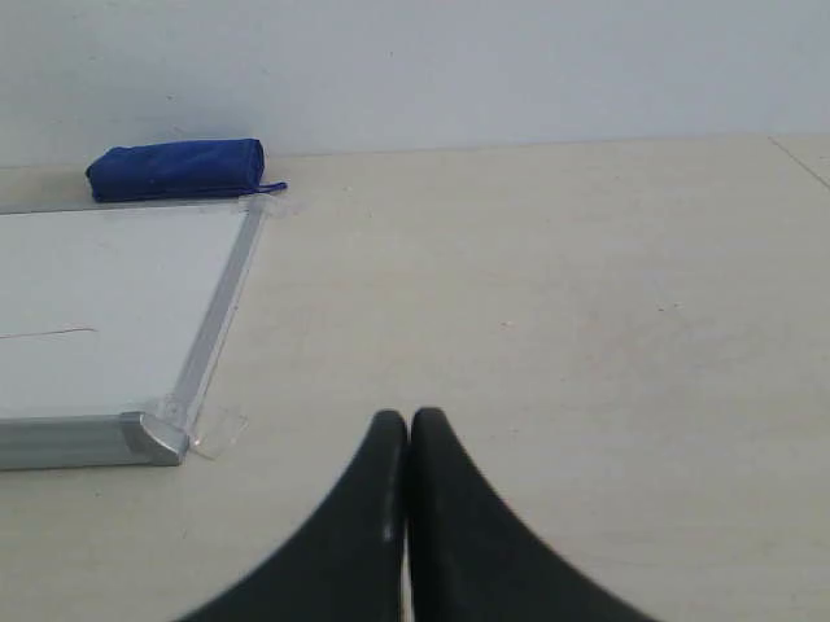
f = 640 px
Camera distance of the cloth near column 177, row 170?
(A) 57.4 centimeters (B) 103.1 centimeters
A
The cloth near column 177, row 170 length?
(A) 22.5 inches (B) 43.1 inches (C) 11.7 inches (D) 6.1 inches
D
